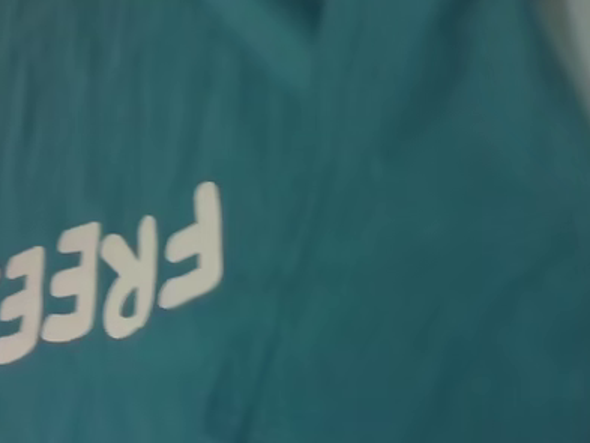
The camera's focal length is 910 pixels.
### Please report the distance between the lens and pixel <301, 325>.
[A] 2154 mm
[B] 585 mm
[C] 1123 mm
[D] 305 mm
D

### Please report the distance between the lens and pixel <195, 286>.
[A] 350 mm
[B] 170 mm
A

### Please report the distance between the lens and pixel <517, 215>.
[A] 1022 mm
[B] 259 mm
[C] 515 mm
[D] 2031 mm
B

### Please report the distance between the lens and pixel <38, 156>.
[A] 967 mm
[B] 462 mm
B

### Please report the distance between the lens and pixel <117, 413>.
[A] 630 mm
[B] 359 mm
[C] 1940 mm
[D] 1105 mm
B

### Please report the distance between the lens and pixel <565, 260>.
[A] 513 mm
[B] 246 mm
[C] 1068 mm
B

